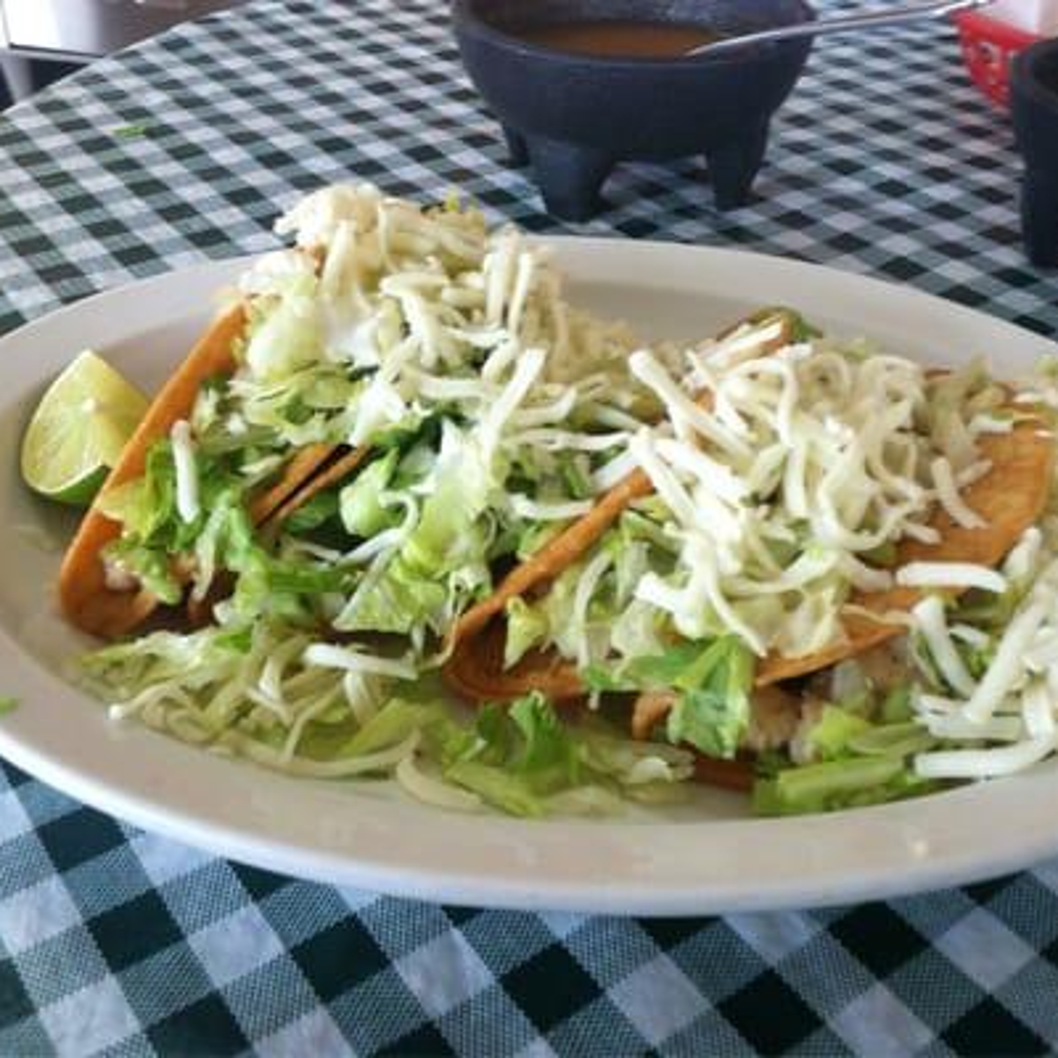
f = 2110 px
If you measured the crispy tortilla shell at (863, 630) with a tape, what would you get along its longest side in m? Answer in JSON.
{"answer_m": 0.139}

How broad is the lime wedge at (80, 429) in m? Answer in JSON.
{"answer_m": 0.023}

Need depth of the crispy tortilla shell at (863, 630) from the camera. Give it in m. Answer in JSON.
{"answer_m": 0.458}

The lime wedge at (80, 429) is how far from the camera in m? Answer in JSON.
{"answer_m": 0.521}

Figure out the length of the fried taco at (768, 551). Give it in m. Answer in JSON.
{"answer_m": 0.140}

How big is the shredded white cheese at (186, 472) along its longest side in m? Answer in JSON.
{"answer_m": 0.024}

